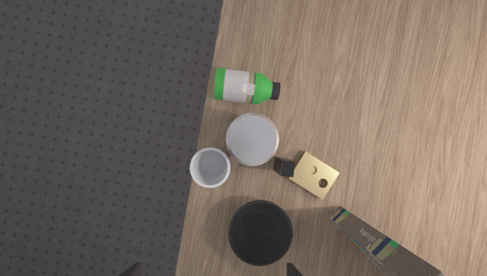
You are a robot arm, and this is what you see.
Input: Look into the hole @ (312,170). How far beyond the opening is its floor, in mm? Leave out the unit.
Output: 4
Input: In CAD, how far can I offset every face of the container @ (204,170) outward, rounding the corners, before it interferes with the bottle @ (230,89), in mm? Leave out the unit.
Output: 82
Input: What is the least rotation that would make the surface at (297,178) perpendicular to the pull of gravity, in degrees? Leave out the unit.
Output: 0
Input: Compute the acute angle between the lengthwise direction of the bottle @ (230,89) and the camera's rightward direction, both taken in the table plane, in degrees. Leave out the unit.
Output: 7
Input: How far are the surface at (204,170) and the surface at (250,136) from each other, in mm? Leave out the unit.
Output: 144
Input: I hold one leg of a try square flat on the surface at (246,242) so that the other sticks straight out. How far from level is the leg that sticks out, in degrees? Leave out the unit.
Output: 56
